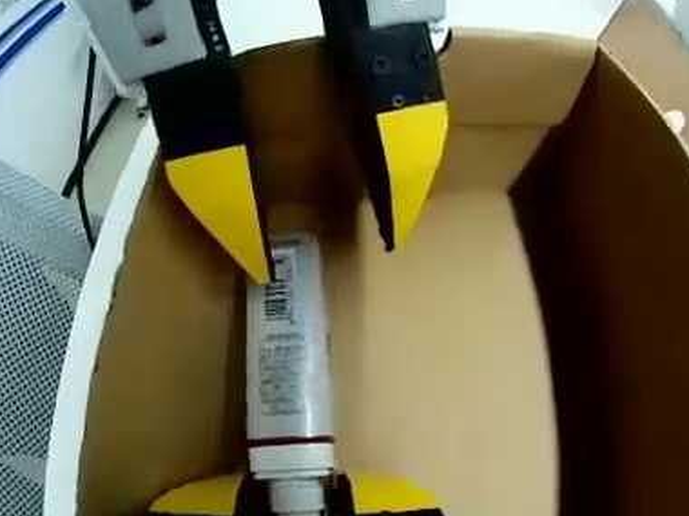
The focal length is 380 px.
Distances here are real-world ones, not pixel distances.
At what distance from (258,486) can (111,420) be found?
63 millimetres

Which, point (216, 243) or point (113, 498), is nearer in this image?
point (113, 498)

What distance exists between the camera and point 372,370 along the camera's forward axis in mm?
141

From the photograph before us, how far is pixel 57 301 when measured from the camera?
191mm

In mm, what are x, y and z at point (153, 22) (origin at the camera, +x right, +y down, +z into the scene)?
(-40, -56, 67)

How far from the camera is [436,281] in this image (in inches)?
6.22

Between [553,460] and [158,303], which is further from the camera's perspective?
[553,460]

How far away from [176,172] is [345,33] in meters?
0.054

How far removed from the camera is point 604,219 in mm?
121

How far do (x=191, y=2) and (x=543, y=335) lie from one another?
0.528ft

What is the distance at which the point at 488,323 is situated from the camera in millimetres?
146

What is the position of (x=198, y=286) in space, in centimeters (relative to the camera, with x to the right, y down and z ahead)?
(-4.4, 0.8, 11.0)

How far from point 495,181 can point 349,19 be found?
119 mm

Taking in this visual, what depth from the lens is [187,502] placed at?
74 mm

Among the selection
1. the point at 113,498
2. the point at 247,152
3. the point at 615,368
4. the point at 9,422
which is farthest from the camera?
the point at 9,422

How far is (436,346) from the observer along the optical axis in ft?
0.470

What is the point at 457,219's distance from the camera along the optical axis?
17.3 cm

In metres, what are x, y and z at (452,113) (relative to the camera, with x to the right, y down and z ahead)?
(0.044, -0.058, 0.141)

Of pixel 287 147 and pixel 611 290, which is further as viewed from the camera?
pixel 287 147

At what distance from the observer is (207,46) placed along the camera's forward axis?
0.073 meters

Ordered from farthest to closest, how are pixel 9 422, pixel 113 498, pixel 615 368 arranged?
1. pixel 9 422
2. pixel 615 368
3. pixel 113 498

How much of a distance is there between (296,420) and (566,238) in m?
0.133

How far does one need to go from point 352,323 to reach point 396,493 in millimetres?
76
